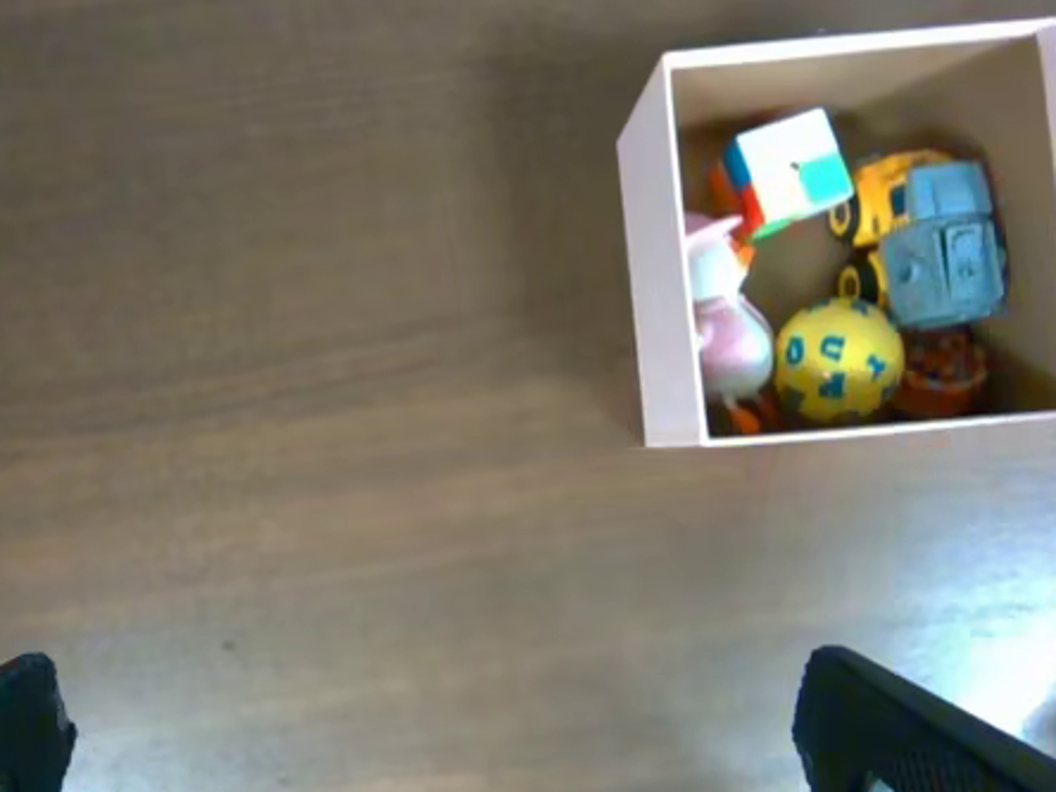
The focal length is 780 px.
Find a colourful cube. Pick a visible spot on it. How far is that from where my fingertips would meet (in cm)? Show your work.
Where the fingertips would meet: at (433, 693), depth ≈ 9.5 cm
Colourful cube: at (778, 172), depth ≈ 40.9 cm
Ahead = object depth - fingertip depth = 40.9 - 9.5 = 31.4 cm
Right of the fingertips ≈ 18.1 cm
Down from the fingertips ≈ -16.6 cm
Distance = sqrt(ahead^2 + right^2 + down^2) = sqrt(31.4^2 + 18.1^2 + (-16.6)^2) = 39.9 cm
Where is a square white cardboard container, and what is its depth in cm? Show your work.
Pixel: (957, 82)
Opposite edges: (839, 37), (876, 433)
Span in the image = sqrt((876 - 839)^2 + (433 - 37)^2) = 398 px
Real span ≈ 20.3 cm
Distance from the camera = focal length * real span / span in the image = 780 * 20.3 / 398 = 39.8 cm
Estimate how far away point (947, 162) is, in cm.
39.1
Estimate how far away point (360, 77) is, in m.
0.47
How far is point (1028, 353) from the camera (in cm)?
38.7
